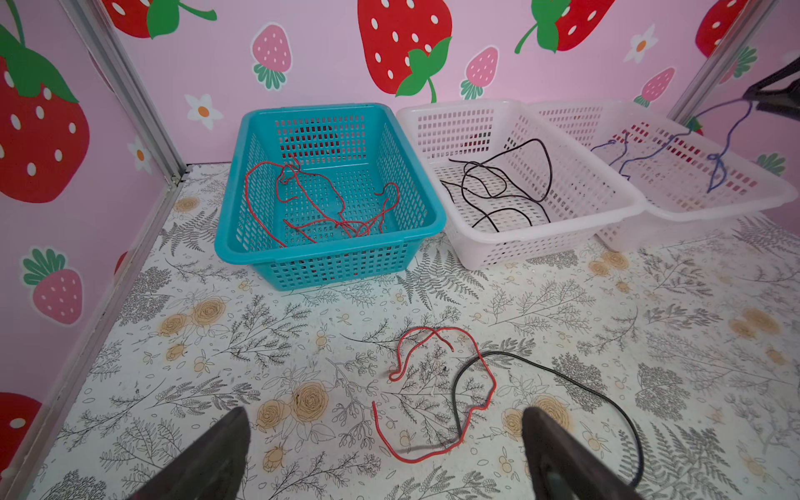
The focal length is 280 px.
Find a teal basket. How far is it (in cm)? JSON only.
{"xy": [348, 143], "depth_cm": 56.4}
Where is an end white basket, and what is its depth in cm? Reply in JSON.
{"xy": [468, 131], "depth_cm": 58.1}
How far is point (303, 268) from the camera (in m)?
0.344
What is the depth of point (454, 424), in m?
0.294
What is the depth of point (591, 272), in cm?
43.1
